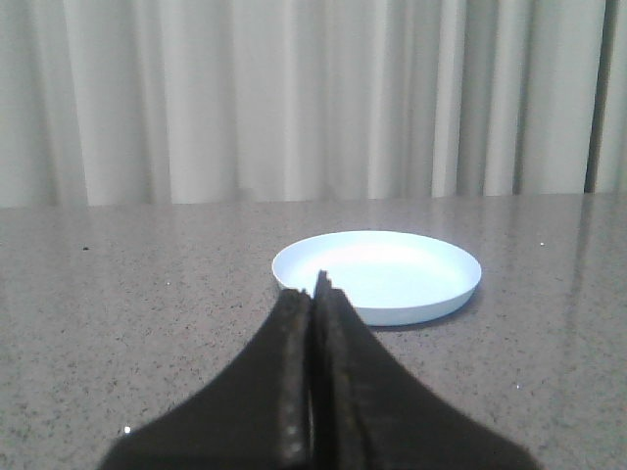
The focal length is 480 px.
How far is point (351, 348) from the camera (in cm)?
8.8
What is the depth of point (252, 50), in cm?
71.2
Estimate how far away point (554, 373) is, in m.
0.300
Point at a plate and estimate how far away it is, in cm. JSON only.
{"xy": [399, 278], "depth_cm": 45.0}
